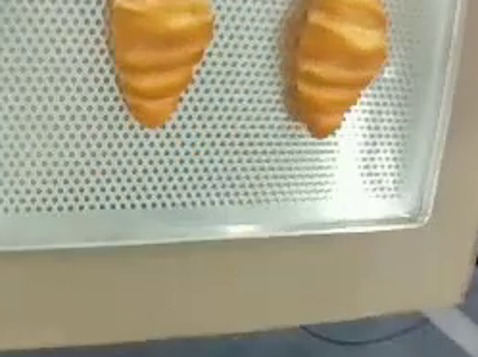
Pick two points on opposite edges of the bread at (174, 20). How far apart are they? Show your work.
Physical size ≈ 6.9 cm
Opposite edges: (111, 24), (212, 19)
Size in pixels = √((212 - 111)² + (24 - 19)²) = 101 px
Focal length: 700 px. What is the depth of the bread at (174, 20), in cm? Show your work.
Distance from the camera = focal length × physical size / size in pixels = 700 × 6.9 / 101 = 47.8 cm
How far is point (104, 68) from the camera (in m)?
0.497
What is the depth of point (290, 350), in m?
1.777
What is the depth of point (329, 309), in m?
0.631
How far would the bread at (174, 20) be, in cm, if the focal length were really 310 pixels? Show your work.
Distance from the camera = focal length × physical size / size in pixels = 310 × 6.9 / 101 = 21.2 cm
